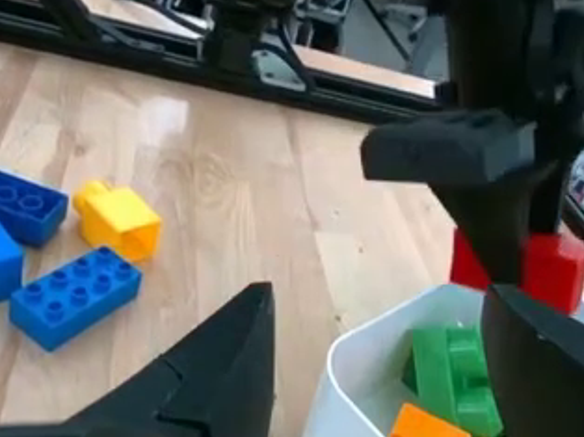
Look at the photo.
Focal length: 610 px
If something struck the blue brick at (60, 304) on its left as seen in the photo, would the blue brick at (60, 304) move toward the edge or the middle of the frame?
The middle.
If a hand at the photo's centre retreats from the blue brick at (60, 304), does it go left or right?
Right.
